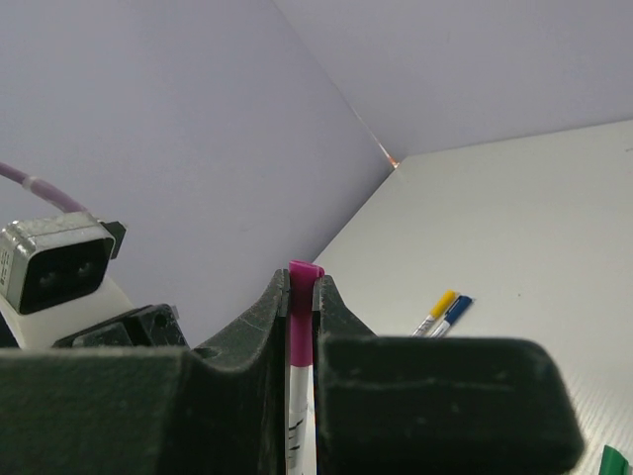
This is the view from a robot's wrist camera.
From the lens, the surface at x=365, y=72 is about 32 inches away.
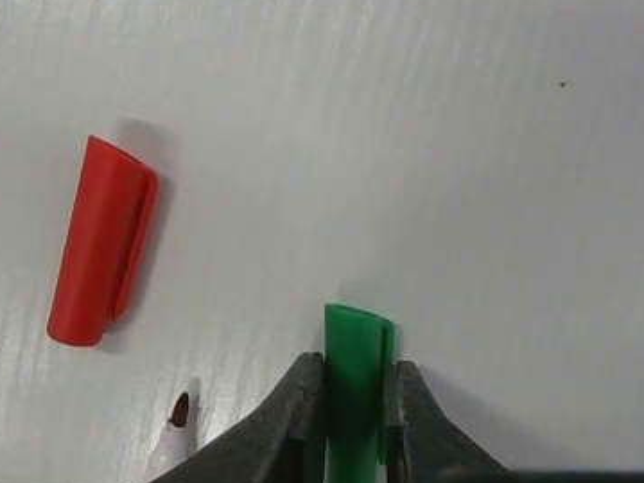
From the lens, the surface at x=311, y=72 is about 6 inches away.
